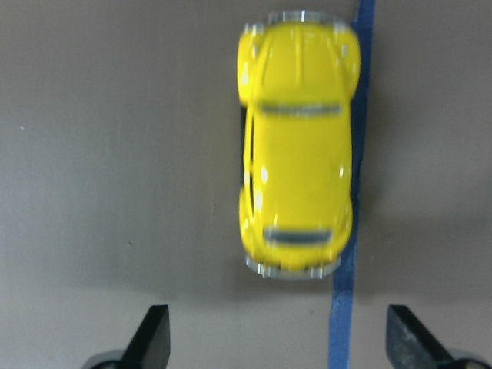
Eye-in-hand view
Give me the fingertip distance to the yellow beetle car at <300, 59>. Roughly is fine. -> Something like 11 cm.
